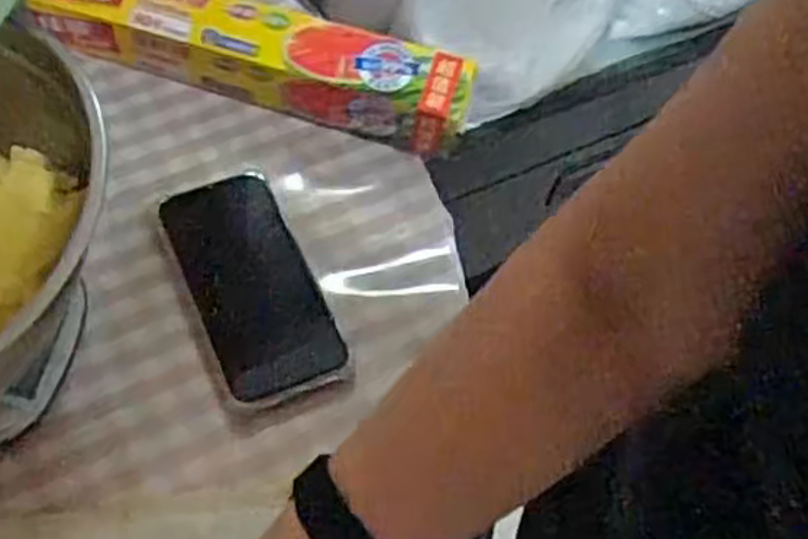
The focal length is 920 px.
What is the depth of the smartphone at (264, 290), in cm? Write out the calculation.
Edge pixels: (213, 182), (297, 395)
True size across the view: about 14.1 cm
Size in the image = sqrt((297 - 213)^2 + (395 - 182)^2) = 229 px
Distance = focal length * true size / size in the image = 920 * 14.1 / 229 = 56.6 cm
